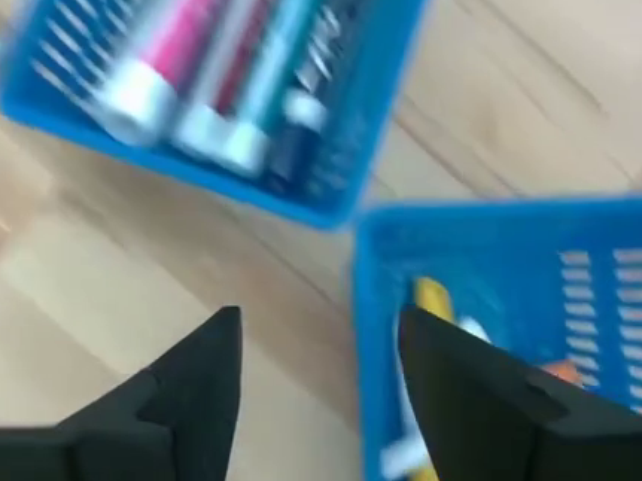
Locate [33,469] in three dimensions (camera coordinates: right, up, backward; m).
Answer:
(-0.022, -0.017, -0.034)

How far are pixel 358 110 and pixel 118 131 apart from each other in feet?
0.259

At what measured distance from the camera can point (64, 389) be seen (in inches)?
7.17

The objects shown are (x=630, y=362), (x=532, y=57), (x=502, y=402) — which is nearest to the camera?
(x=502, y=402)

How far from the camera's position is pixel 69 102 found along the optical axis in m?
0.156

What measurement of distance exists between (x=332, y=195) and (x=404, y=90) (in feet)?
0.270

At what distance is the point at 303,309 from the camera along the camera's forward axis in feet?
0.662

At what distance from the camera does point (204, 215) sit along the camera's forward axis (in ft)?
0.645

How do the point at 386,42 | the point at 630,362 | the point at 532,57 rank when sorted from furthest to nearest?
the point at 532,57, the point at 630,362, the point at 386,42

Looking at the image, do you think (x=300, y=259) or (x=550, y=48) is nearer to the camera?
(x=300, y=259)

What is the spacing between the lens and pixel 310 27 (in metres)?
0.192

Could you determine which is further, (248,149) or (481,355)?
(248,149)

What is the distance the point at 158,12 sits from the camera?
152mm

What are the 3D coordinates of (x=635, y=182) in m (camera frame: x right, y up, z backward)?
(0.142, 0.027, -0.233)

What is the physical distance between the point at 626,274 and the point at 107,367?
0.200 meters

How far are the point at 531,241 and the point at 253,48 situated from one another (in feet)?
0.438

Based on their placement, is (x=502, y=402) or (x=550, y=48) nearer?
(x=502, y=402)

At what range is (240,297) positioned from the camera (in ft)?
0.647

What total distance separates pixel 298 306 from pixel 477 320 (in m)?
0.077

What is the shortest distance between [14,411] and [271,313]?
0.357ft

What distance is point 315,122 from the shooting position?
0.188 metres

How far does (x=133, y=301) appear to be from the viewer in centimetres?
18.9

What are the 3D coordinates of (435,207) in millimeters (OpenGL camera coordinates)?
(35, 10, -153)
